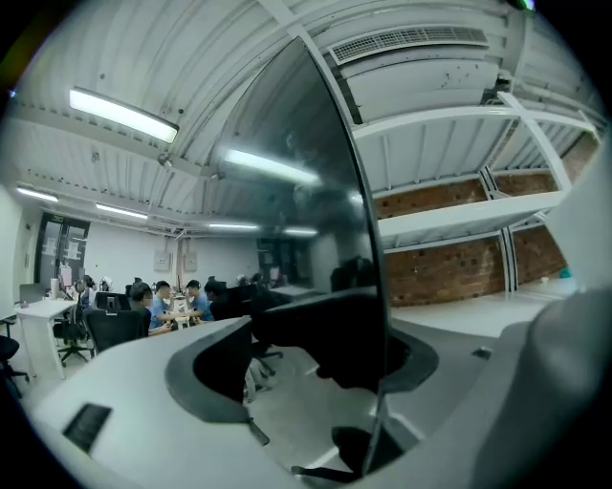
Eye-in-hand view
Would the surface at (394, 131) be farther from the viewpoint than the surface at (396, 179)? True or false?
false

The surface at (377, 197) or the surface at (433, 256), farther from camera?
the surface at (377, 197)

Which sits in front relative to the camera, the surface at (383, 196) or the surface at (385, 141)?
the surface at (385, 141)

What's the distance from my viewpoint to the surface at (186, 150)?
1342 millimeters

